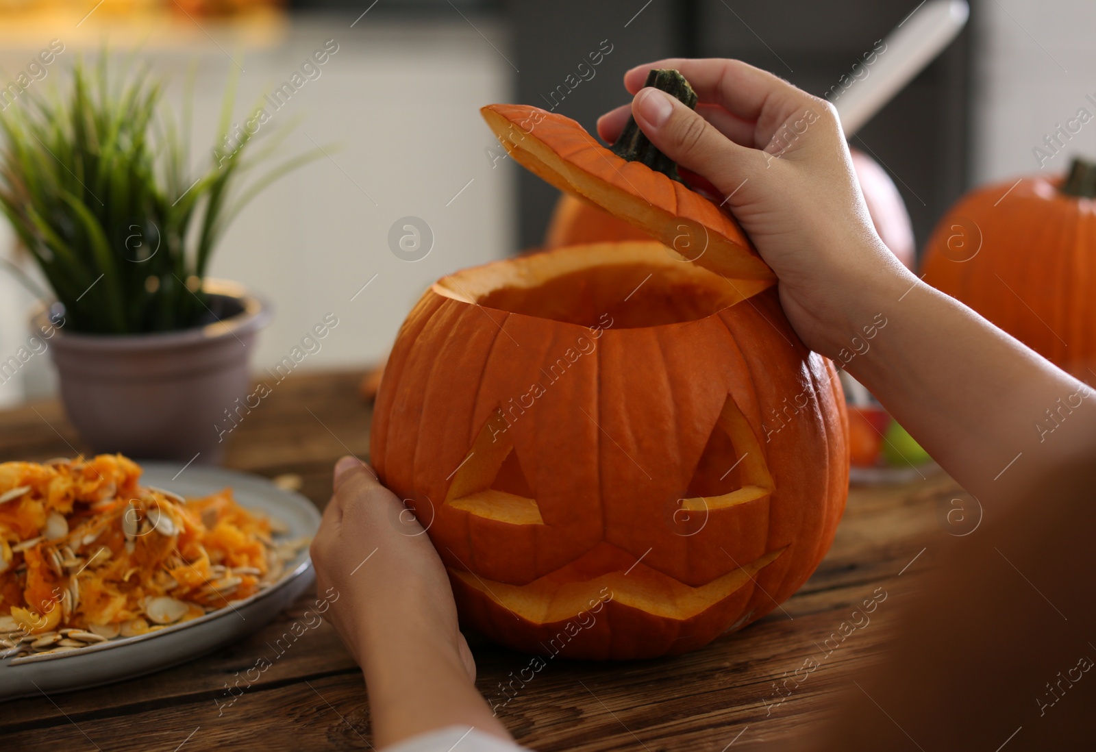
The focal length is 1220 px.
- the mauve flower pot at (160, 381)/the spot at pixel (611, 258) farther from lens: the mauve flower pot at (160, 381)
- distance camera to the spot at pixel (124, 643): 54.8 centimeters
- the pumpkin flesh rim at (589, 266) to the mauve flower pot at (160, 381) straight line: 29.4 centimeters
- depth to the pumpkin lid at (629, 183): 54.3 centimeters
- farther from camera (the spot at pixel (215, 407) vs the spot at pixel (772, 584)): the spot at pixel (215, 407)
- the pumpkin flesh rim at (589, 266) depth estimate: 64.8 centimeters
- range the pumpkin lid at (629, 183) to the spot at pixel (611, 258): 10.9 centimeters
